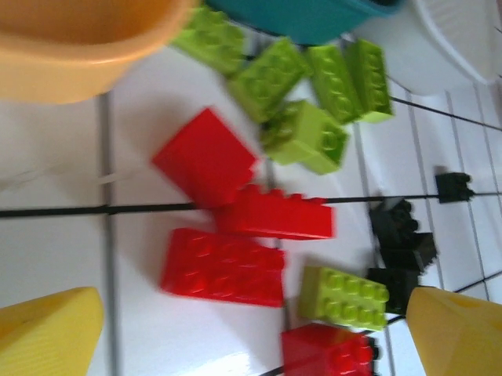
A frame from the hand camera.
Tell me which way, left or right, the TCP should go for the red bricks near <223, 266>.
left
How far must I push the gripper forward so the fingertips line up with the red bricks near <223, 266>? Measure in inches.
1.9 inches
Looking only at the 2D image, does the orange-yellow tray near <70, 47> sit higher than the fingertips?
yes
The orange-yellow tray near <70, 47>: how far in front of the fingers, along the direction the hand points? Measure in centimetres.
2.5 centimetres
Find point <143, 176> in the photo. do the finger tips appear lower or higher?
lower
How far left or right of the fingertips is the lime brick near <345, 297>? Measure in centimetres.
right 5.9 centimetres
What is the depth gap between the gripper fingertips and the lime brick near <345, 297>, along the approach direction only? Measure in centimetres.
7.7 centimetres
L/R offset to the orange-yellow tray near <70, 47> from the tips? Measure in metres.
left 0.051 metres
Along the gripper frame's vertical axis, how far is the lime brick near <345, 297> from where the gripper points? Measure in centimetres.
down 7.6 centimetres
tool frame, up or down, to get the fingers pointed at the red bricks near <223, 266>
down
